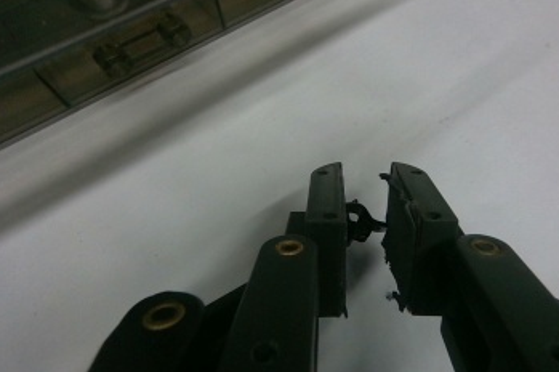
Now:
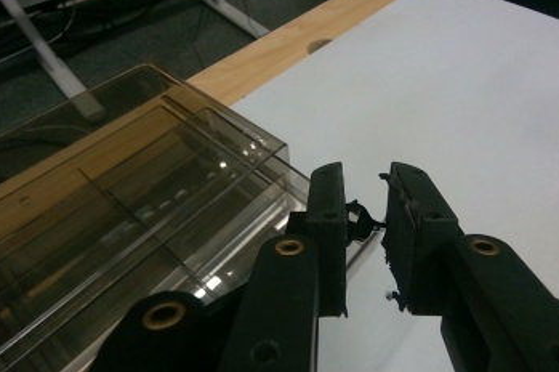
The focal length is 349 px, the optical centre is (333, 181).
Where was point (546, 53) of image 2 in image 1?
out of view
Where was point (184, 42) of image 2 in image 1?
out of view
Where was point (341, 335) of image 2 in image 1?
[391, 82]
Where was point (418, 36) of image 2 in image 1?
out of view
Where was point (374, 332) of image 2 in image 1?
[440, 85]
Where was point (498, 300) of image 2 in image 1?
on the gripper
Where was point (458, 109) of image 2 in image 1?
out of view
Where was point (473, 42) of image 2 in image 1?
out of view
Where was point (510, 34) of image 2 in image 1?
out of view
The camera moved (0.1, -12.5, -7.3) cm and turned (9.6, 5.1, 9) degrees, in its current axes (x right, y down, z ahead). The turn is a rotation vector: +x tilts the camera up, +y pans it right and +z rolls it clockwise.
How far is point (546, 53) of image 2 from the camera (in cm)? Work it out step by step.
In image 1: out of view, so can't triangulate
Estimated depth ≈ 43.6 cm
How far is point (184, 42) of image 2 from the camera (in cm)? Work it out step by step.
In image 1: out of view, so can't triangulate
Estimated depth ≈ 146.5 cm
